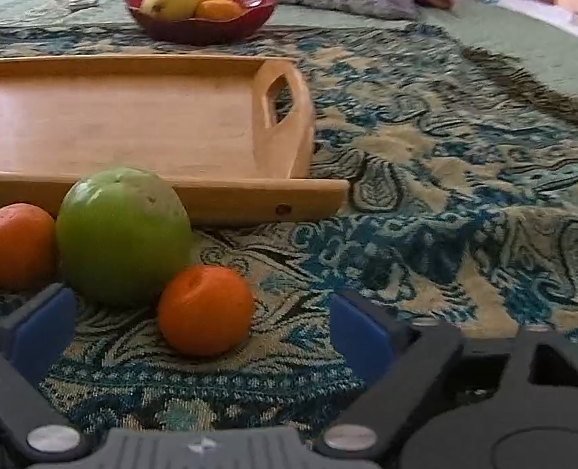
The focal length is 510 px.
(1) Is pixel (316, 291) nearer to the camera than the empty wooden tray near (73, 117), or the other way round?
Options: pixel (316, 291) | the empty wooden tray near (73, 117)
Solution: pixel (316, 291)
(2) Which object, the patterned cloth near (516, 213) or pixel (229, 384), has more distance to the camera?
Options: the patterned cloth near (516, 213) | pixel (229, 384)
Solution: the patterned cloth near (516, 213)
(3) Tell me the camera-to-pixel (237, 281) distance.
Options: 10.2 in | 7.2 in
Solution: 7.2 in
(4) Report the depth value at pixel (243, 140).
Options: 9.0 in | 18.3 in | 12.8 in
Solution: 12.8 in
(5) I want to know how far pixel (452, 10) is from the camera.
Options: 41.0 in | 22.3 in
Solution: 41.0 in
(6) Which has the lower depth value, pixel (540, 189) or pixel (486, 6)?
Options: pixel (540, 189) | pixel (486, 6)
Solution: pixel (540, 189)
